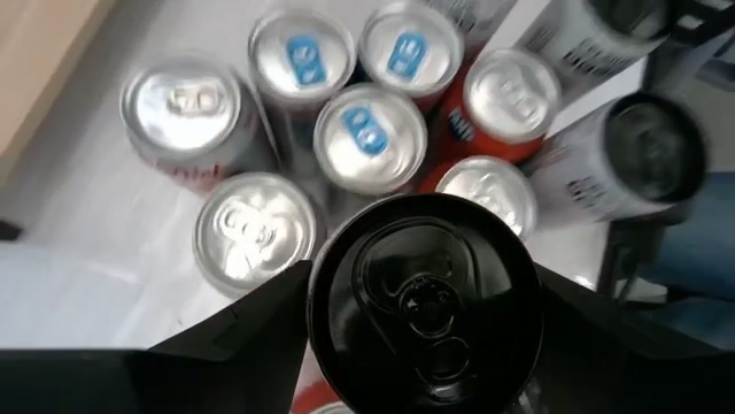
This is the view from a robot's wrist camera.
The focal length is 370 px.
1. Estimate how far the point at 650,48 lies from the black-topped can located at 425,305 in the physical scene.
19.1 cm
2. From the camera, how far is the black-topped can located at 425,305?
8.3 cm
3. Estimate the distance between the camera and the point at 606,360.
6.4 cm
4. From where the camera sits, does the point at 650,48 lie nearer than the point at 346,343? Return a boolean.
False
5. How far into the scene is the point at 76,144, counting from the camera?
27.5 cm
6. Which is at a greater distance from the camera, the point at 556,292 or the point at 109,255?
The point at 109,255
